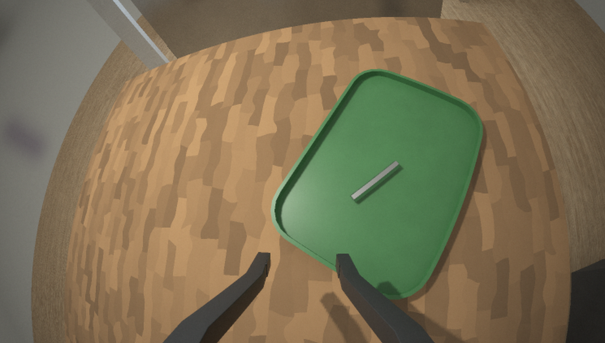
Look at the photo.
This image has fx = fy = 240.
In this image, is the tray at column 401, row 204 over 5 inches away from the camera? yes
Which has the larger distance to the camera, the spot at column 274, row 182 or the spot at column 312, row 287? The spot at column 274, row 182 is deeper.
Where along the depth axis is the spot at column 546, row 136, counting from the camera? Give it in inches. 35.1 inches from the camera.
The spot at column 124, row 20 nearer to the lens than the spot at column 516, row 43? no
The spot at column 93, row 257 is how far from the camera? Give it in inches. Close to 11.2 inches.
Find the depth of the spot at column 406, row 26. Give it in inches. It's roughly 12.1 inches from the lens.
